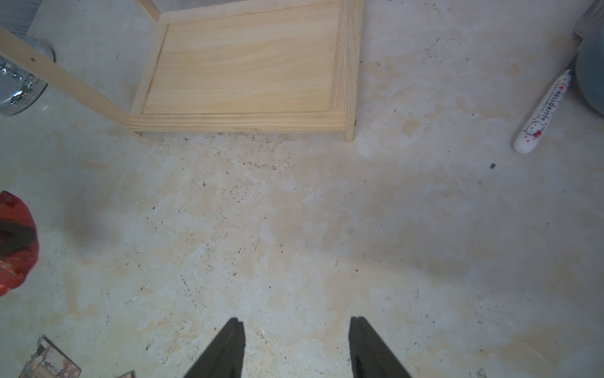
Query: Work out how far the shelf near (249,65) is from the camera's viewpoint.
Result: 26.3 cm
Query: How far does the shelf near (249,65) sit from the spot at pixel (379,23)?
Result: 16.5 cm
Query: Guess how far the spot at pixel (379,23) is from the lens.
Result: 25.5 cm
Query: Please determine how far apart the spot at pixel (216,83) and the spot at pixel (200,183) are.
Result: 12.1 cm
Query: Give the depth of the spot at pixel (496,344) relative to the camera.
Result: 17.0 cm
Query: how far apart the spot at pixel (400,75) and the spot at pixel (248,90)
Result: 17.5 cm
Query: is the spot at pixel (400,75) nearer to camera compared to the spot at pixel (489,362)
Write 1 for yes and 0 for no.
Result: 0
